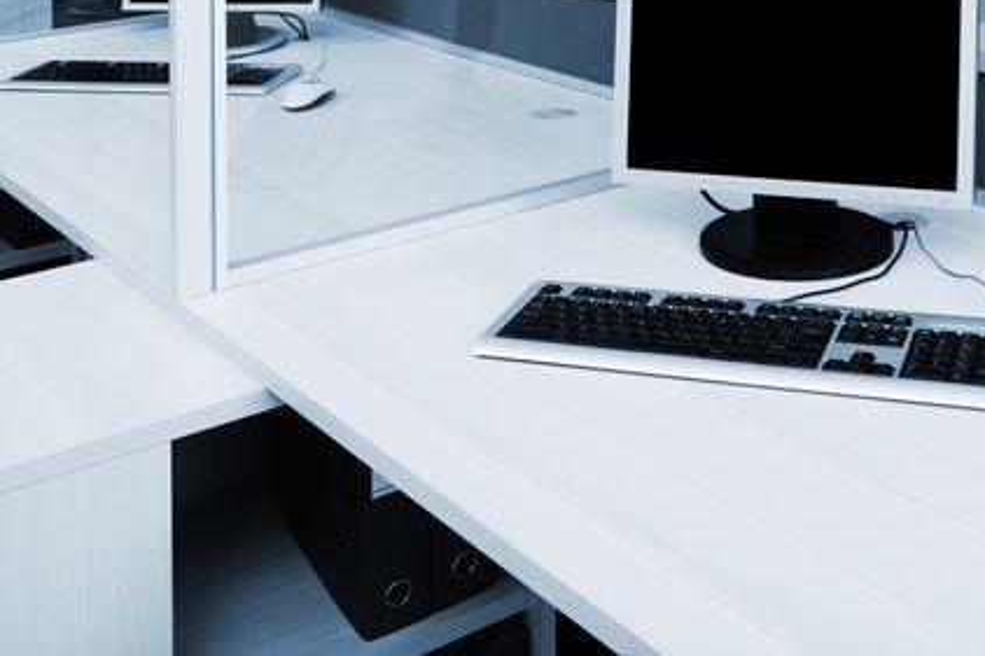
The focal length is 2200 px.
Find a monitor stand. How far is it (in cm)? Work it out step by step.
Location: (797, 239)
Edge pixels: (701, 239), (892, 241)
Apparent size = sqrt((892 - 701)^2 + (241 - 239)^2) = 191 px
Physical size ≈ 20.8 cm
Depth = focal length * physical size / apparent size = 2200 * 20.8 / 191 = 239.6 cm
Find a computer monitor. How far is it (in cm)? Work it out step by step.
Location: (797, 82)
Edge pixels: (619, 45), (969, 120)
Apparent size = sqrt((969 - 619)^2 + (120 - 45)^2) = 358 px
Physical size ≈ 38.1 cm
Depth = focal length * physical size / apparent size = 2200 * 38.1 / 358 = 234.1 cm
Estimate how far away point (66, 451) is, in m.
2.045
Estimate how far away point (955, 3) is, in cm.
226.5
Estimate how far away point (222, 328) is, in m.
2.221
